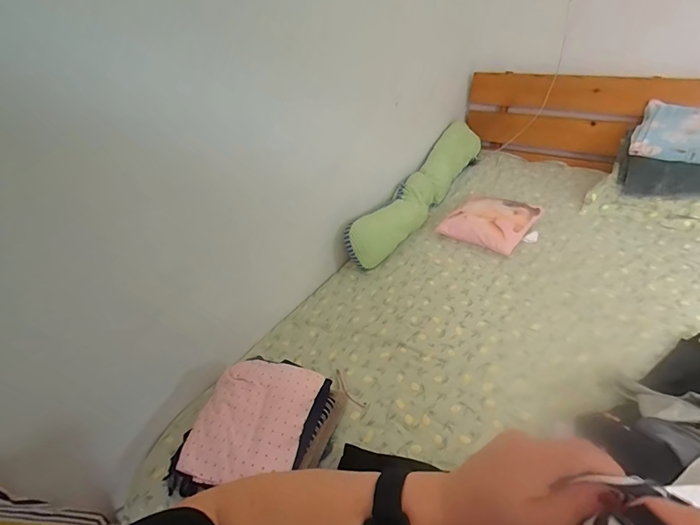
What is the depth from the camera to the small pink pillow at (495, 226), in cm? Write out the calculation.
Opposite edges: (436, 231), (540, 209)
True size parallel to the image plane ≈ 40.3 cm
Size in pixels = √((540 − 436)² + (231 − 209)²) = 106 px
Focal length ≈ 380 px
Distance = focal length × true size / size in pixels = 380 × 40.3 / 106 = 144.5 cm
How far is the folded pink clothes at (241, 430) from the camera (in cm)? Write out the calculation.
Opposite edges: (262, 360), (214, 486)
True size parallel to the image plane ≈ 28.9 cm
Size in pixels = √((262 − 214)² + (486 − 360)²) = 135 px
Distance = focal length × true size / size in pixels = 380 × 28.9 / 135 = 81.3 cm
